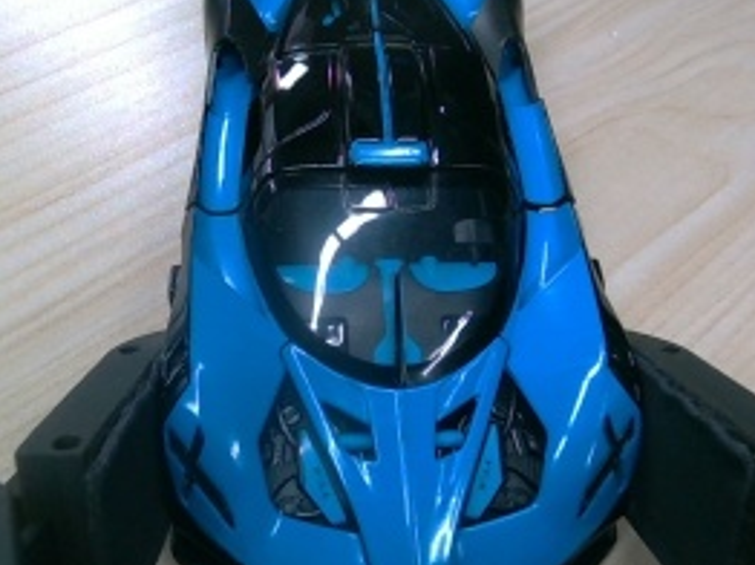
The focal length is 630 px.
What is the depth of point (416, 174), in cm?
8.3
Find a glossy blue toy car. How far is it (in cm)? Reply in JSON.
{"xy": [401, 390], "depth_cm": 7.5}
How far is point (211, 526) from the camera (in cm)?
7.4
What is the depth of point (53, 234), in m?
0.131
